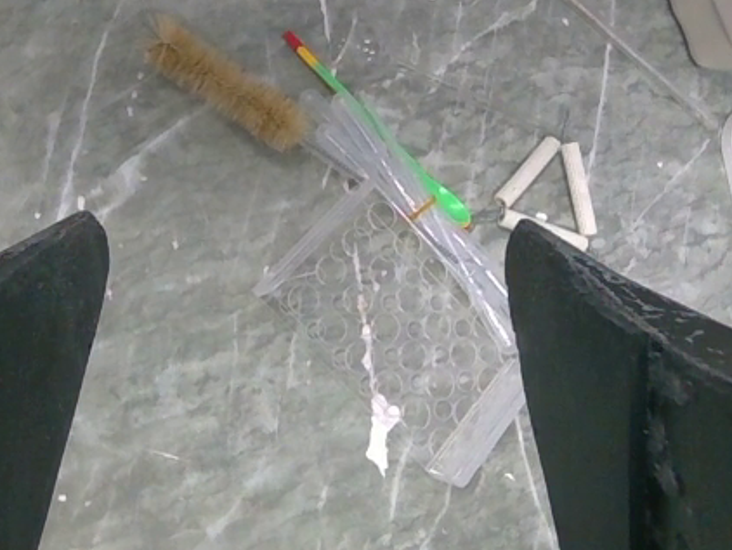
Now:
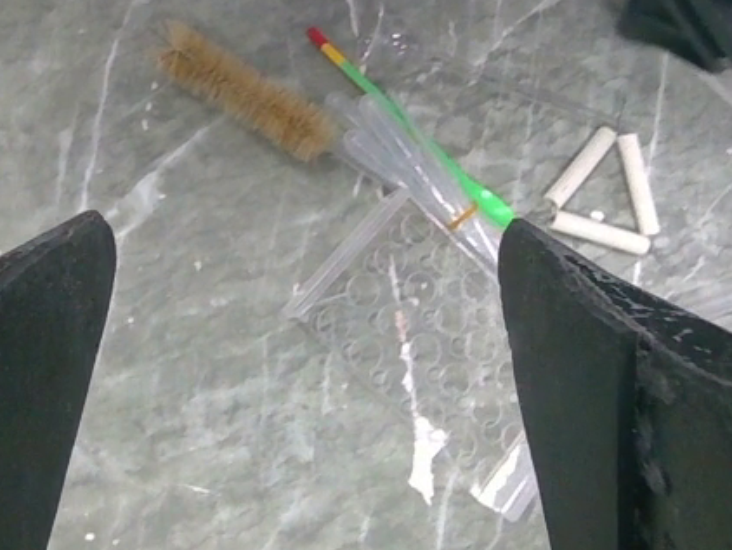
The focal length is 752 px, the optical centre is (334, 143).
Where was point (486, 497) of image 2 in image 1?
[437, 469]
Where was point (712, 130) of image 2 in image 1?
[644, 145]
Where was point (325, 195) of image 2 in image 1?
[295, 185]
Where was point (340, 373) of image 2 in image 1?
[305, 351]
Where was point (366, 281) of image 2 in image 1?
[332, 266]
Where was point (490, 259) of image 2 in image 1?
[449, 251]
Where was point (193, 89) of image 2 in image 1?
[178, 80]
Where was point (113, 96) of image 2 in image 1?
[101, 83]
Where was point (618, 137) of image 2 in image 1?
[562, 146]
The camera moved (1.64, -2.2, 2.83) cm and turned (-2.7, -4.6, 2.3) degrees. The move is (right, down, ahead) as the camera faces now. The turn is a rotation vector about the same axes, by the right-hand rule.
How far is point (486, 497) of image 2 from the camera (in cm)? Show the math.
Match in image 1: (437, 469)
Lens distortion: small
Corrected for the turn = (437, 469) rotated by (2.7, 4.6, -2.3) degrees = (509, 427)
Shift in y = 427 - 497 = -70 px
Pixels from centre = 427 - 143 = 284 px
Depth = (focal length * move down - pixels from centre * move ahead) / shift = (752 * (-2.2) - 284 * 2.83) / (-70) = (-1654.4 - 803.72) / (-70) = -2458.12 / (-70) = 35.1 cm
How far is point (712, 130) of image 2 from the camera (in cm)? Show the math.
Match in image 1: (644, 145)
Lens distortion: small
Corrected for the turn = (644, 145) rotated by (2.7, 4.6, -2.3) degrees = (717, 95)
Shift in y = 95 - 130 = -35 px
Pixels from centre = 95 - 143 = -48 px
Depth = (focal length * move down - pixels from centre * move ahead) / shift = (752 * (-2.2) - (-48) * 2.83) / (-35) = (-1654.4 - (-135.84)) / (-35) = -1518.56 / (-35) = 43.4 cm
